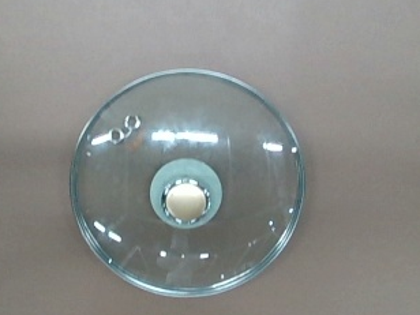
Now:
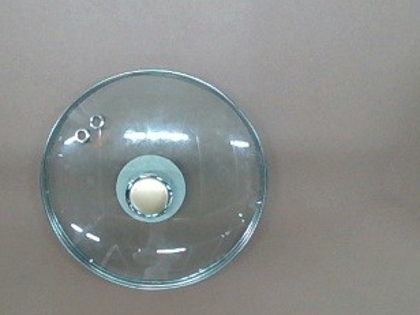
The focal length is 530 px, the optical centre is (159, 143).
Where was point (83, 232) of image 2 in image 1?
[106, 232]
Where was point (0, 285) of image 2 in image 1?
[23, 286]
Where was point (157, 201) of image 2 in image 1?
[194, 207]
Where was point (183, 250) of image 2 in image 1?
[208, 256]
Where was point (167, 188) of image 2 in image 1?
[205, 194]
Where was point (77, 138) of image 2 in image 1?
[110, 138]
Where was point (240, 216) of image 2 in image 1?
[271, 223]
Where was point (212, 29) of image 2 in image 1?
[255, 30]
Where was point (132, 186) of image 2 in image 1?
[169, 191]
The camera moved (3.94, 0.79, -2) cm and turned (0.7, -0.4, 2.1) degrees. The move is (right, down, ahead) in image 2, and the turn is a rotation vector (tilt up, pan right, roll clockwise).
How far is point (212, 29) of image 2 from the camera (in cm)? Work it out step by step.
Match in image 1: (255, 30)
Lens distortion: small
With the camera's turn undone = (255, 30) rotated by (-0.7, 0.4, -2.1) degrees = (254, 33)
Parallax in x = 254 − 212 = 42 px
Pixels from centre = 254 − 159 = 95 px
Depth = (focal length × move right − pixels from centre × move ahead) ÷ parallax = (530 × 3.94 − 95 × (-2)) ÷ 42 = (2088.2 − (-190)) ÷ 42 = 2278.2 ÷ 42 = 54.2 cm
